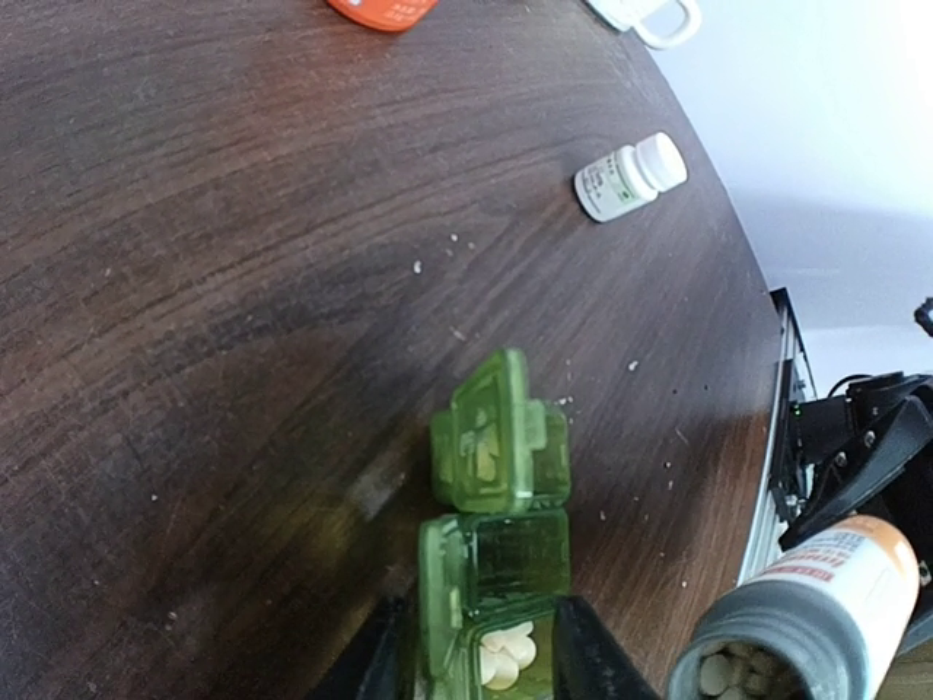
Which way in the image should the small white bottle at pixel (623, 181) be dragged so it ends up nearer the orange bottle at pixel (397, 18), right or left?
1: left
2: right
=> 1: left
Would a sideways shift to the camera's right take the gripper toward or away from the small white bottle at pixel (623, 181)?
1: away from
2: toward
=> 2: toward
